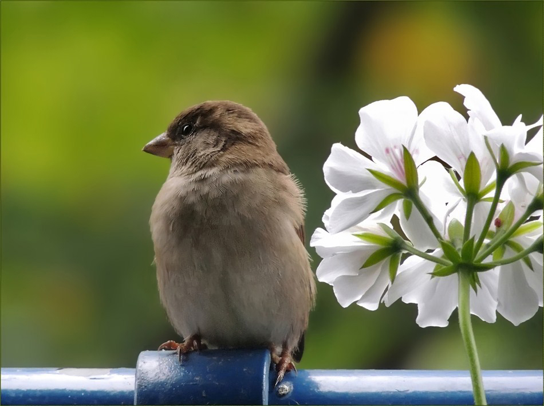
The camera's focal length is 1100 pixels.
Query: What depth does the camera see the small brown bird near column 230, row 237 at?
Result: 0.407 metres
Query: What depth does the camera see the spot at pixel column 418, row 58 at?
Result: 0.485 metres
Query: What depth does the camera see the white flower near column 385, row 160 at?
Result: 0.280 metres
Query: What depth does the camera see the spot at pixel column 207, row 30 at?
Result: 0.490 metres
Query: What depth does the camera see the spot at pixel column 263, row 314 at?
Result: 0.425 metres
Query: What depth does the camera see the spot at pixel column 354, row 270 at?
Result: 0.287 metres
